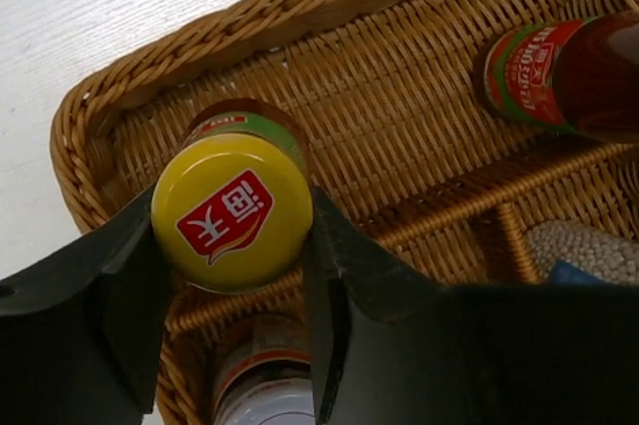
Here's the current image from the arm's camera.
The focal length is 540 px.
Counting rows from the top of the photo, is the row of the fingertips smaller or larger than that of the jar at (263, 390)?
Smaller
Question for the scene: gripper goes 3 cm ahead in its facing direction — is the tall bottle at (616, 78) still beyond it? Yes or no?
Yes
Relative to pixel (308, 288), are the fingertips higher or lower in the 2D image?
Higher
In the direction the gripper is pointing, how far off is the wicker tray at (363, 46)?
14.8 cm
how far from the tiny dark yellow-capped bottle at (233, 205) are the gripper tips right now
4.0 cm
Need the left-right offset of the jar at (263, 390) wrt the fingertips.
Right by 0.8 cm
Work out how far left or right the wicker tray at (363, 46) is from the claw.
Right by 6.4 cm
